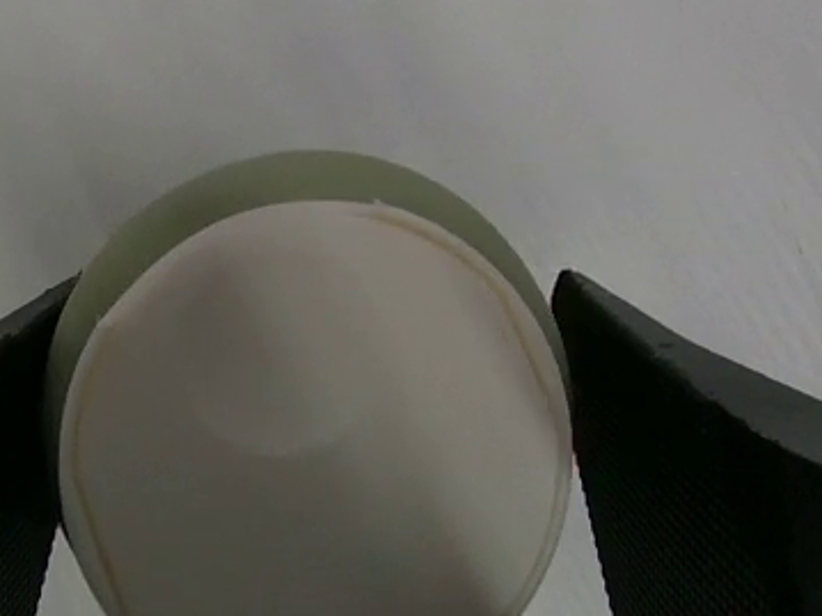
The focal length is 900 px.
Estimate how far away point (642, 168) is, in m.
0.241
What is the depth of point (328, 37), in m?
0.242
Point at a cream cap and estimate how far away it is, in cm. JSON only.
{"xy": [314, 433], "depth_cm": 9.7}
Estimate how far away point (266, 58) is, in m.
0.241
